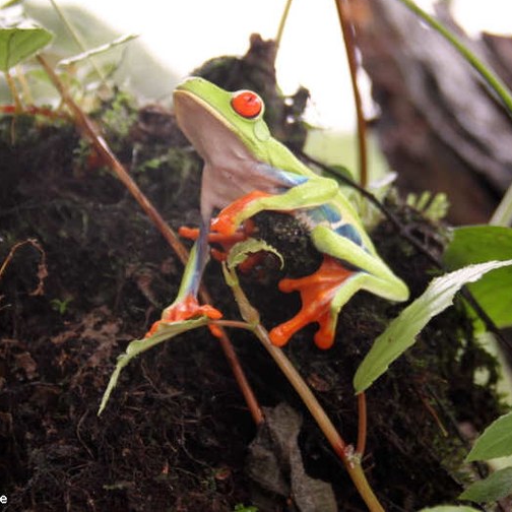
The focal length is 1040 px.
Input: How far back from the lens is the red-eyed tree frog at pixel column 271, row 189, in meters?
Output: Approximately 0.194 m.
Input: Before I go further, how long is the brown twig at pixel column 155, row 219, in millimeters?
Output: Approximately 80 mm.
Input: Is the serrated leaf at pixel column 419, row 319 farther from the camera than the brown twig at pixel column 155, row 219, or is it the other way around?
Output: The brown twig.
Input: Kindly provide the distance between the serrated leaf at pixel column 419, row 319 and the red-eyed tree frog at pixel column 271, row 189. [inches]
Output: Approximately 1.7 in.
